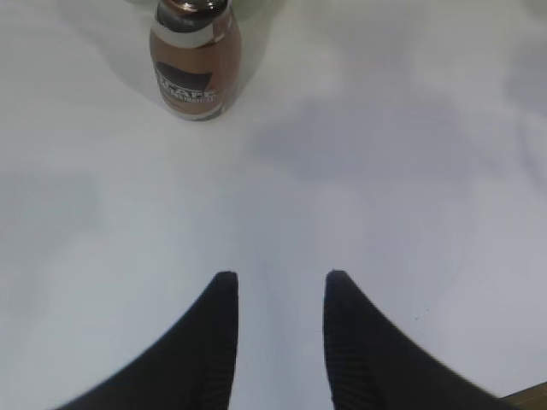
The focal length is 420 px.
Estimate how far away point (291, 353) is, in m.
0.32
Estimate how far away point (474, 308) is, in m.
0.35
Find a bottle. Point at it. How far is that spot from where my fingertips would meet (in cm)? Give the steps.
Where the fingertips would meet: pixel (282, 301), depth ≈ 12.0 cm
Bottle: pixel (194, 33), depth ≈ 22.3 cm
Forward = object depth − fingertip depth = 22.3 − 12.0 = 10.3 cm
Right of the fingertips ≈ -4.4 cm
Down from the fingertips ≈ -11.5 cm
Total distance = √(forward² + right² + down²) = √(10.3² + (-4.4)² + (-11.5)²) = 16.1 cm
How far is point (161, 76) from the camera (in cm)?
26.9
